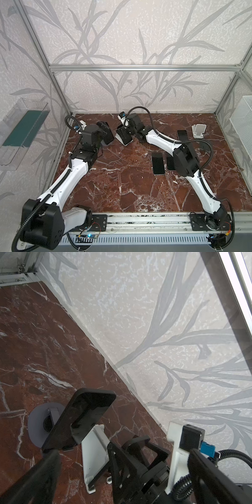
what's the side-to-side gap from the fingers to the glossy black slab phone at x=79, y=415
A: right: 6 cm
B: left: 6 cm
B: left: 6 cm
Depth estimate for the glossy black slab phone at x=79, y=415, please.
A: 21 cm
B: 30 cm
A: 21 cm
